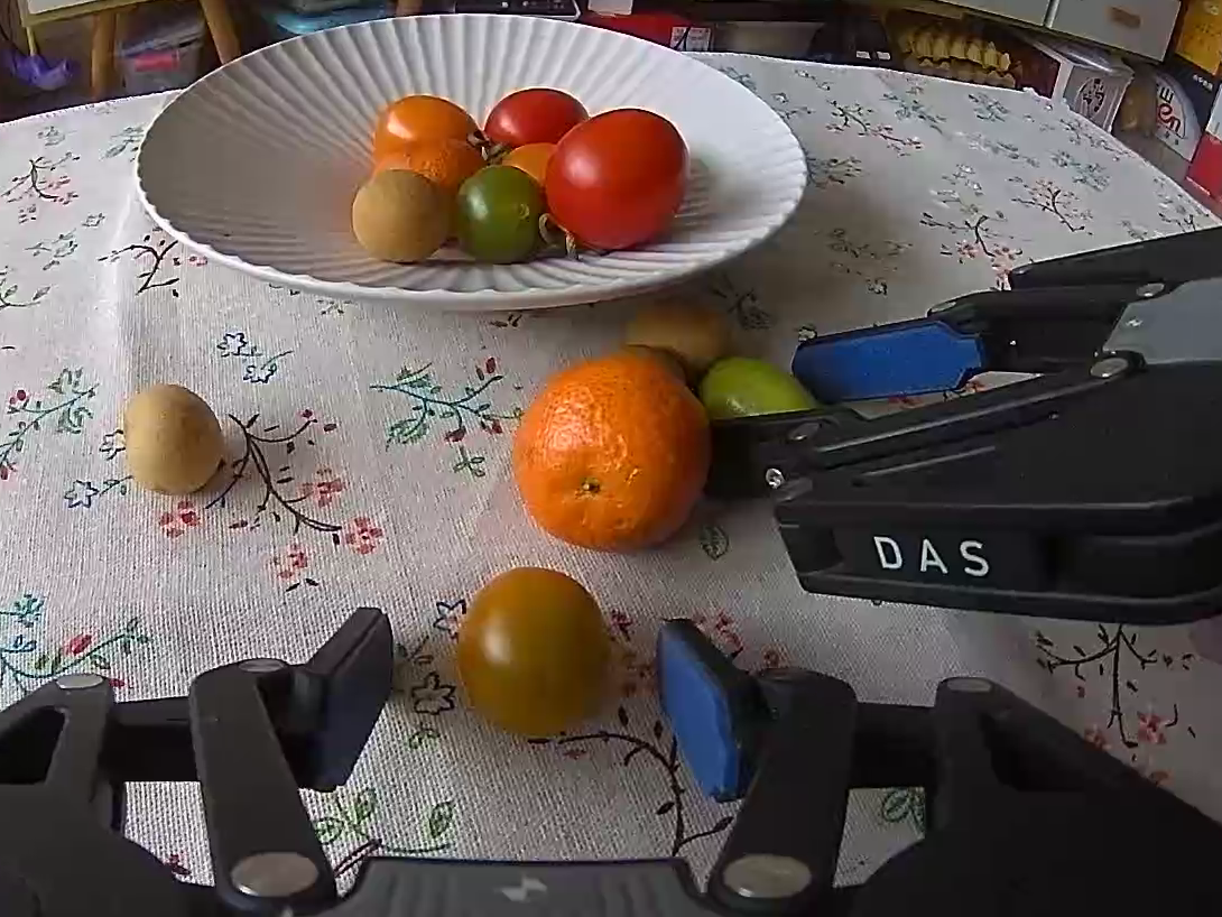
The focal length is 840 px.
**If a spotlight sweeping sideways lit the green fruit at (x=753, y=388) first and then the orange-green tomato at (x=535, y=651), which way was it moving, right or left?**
left

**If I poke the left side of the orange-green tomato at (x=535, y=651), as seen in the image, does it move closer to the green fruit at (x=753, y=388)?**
yes

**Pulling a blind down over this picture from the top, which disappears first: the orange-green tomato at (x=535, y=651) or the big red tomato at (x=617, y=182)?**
the big red tomato

